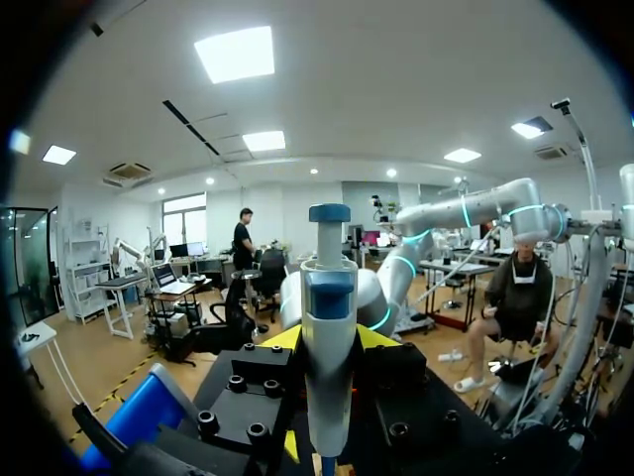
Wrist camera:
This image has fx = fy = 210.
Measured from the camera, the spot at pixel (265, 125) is 7.7 ft away.
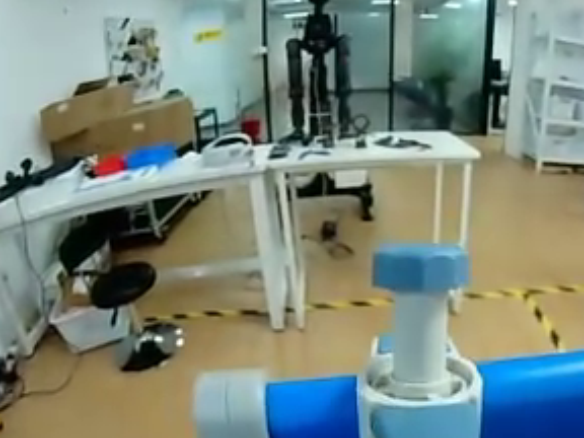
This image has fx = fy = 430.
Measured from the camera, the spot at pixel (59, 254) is 5.4 ft away.
